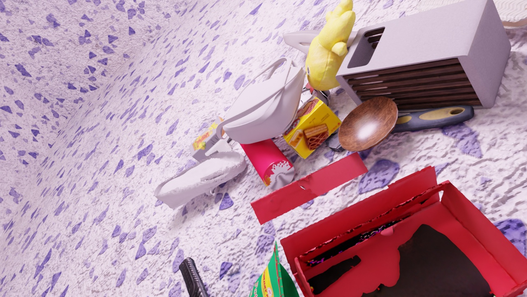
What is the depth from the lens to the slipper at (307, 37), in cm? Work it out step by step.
Edges: (282, 36), (356, 36)
Actual size across the line of sight ≈ 17.6 cm
Size in the image = 356 - 282 = 74 px
Focal length ≈ 380 px
Distance = focal length · actual size / size in the image = 380 · 17.6 / 74 = 90.4 cm
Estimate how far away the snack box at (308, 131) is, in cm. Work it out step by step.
Edges: (289, 145), (330, 108)
Actual size across the line of sight ≈ 11.2 cm
Size in the image = √((330 - 289)² + (145 - 108)²) = 55 px
Distance = focal length · actual size / size in the image = 380 · 11.2 / 55 = 77.4 cm
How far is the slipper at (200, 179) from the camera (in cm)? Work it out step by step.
Edges: (162, 201), (243, 156)
Actual size across the line of sight ≈ 22.9 cm
Size in the image = √((243 - 162)² + (201 - 156)²) = 93 px
Distance = focal length · actual size / size in the image = 380 · 22.9 / 93 = 93.6 cm
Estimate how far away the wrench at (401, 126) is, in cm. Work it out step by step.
Edges: (326, 143), (473, 108)
Actual size across the line of sight ≈ 26.4 cm
Size in the image = √((473 - 326)² + (143 - 108)²) = 151 px
Distance = focal length · actual size / size in the image = 380 · 26.4 / 151 = 66.4 cm
